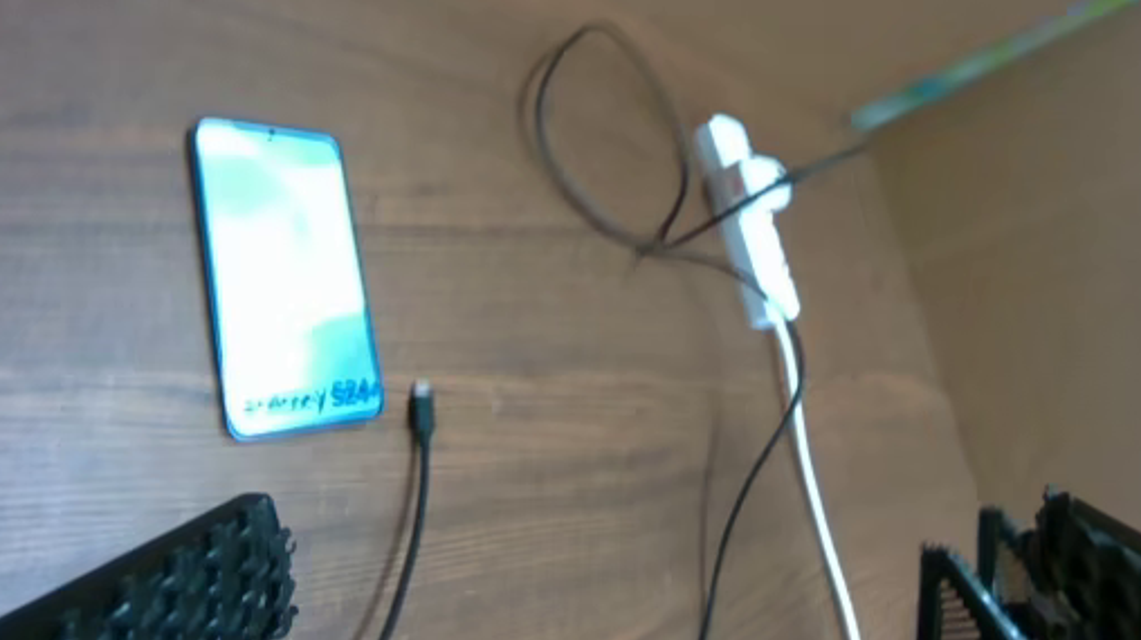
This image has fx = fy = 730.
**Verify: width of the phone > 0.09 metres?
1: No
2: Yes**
1: No

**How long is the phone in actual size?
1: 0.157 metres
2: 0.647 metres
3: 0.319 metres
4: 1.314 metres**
1: 0.157 metres

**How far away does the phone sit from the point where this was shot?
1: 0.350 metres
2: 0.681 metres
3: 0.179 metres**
1: 0.350 metres

